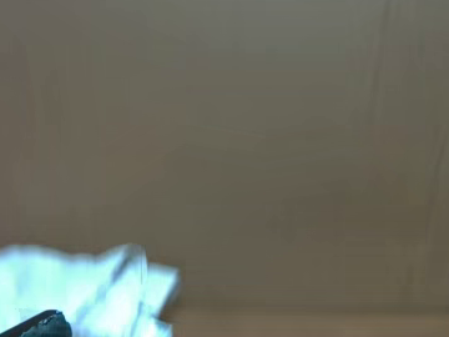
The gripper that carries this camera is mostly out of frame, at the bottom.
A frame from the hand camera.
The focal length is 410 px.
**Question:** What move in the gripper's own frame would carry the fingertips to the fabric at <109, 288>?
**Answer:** 18.6 cm left, 24.1 cm down and 30.5 cm forward

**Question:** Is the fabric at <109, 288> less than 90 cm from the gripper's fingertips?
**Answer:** yes

